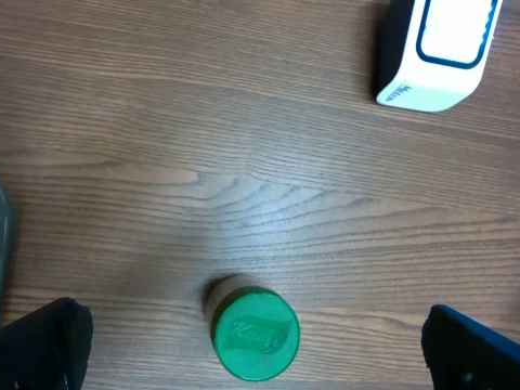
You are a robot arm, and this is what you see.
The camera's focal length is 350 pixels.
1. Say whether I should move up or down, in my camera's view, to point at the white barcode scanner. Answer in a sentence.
In image space, the end effector points at the white barcode scanner after moving up.
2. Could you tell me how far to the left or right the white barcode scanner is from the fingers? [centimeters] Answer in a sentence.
Taken left-right from the claw, the white barcode scanner is located 17.3 centimeters right.
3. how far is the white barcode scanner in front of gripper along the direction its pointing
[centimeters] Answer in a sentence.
Along the gripper's pointing direction, the white barcode scanner lies ahead of the fingertips by 28.9 centimeters.
